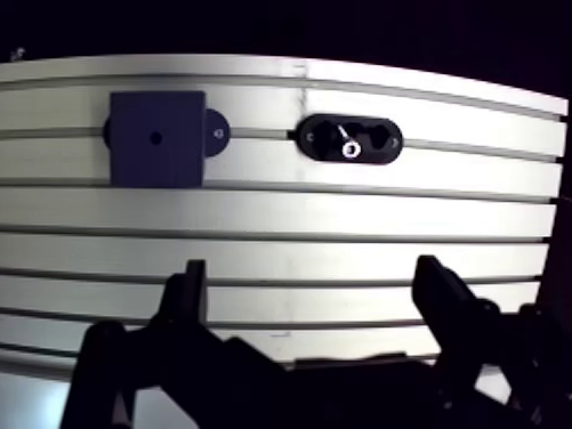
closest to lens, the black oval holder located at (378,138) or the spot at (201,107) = spot at (201,107)
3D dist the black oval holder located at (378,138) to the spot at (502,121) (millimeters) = 164
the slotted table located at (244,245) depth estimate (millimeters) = 431
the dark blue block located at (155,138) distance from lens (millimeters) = 328
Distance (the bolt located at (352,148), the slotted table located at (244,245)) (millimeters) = 143
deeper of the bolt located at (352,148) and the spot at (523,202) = spot at (523,202)
